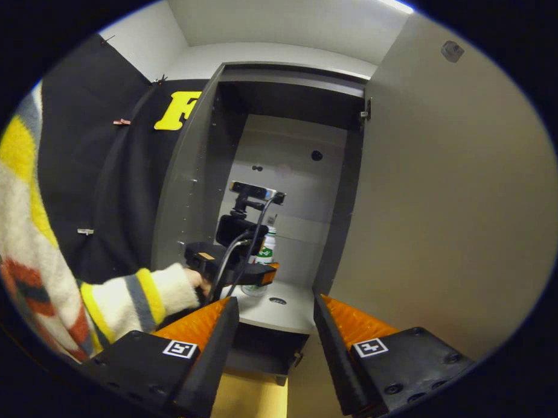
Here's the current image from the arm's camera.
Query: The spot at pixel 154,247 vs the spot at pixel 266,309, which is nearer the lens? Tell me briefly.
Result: The spot at pixel 154,247, it seems.
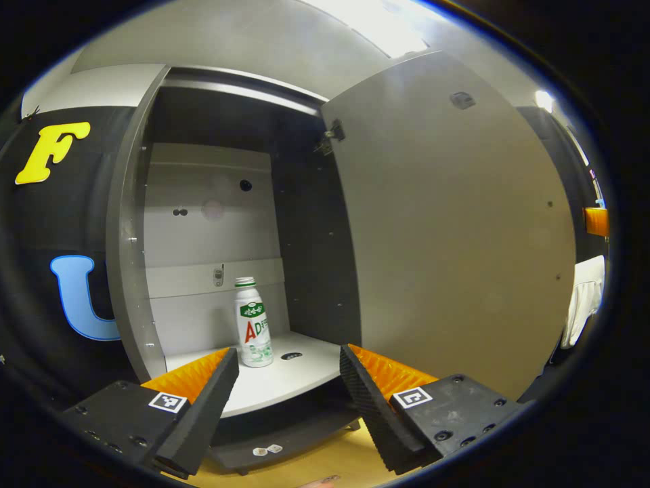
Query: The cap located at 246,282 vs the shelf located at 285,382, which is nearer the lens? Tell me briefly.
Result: The shelf, it seems.
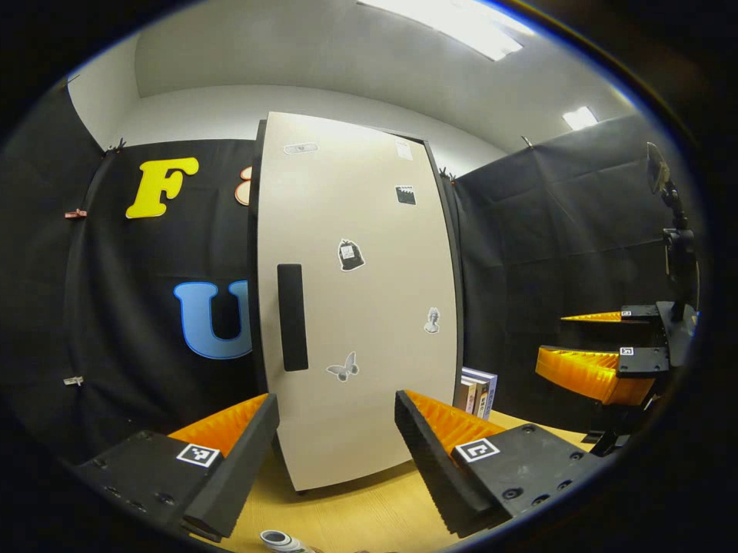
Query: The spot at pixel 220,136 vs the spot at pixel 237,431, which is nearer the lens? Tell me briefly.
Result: The spot at pixel 237,431, it seems.
